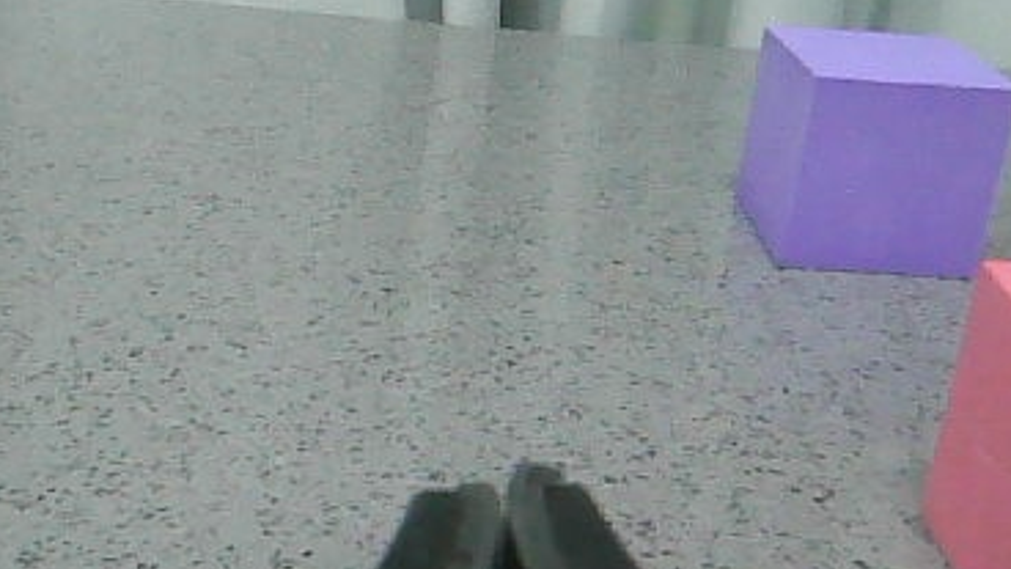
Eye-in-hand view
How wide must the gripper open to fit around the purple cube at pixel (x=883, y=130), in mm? 78 millimetres
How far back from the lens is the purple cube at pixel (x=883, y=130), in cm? 38.6 centimetres
